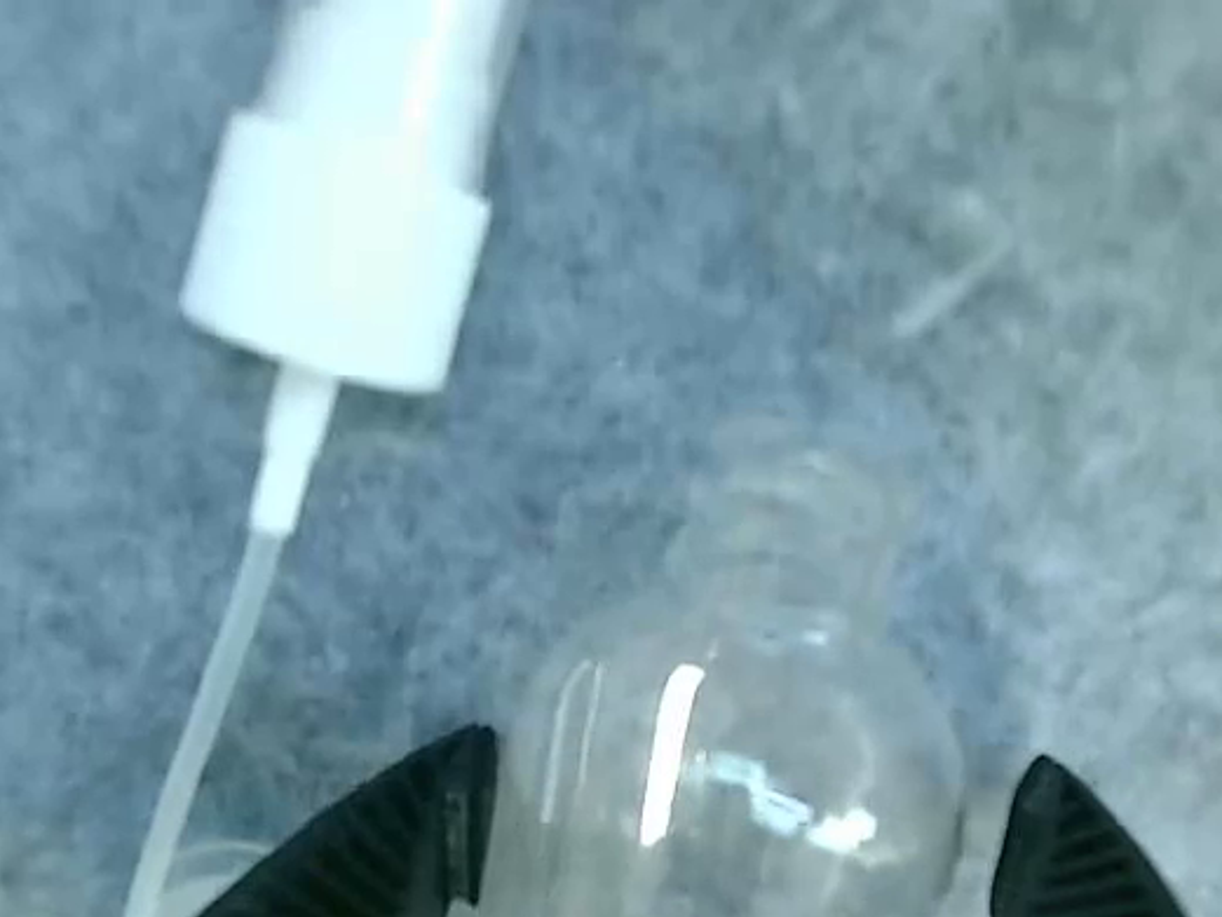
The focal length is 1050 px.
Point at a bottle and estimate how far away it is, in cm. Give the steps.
Position in the image: (723, 854)
Edges: (503, 770), (958, 835)
Apparent size = √((958 - 503)² + (835 - 770)²) = 460 px
Actual size ≈ 5.3 cm
Depth = focal length · actual size / apparent size = 1050 · 5.3 / 460 = 12.1 cm
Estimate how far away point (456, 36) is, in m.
0.081
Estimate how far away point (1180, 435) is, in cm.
10.5
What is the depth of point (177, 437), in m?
0.107
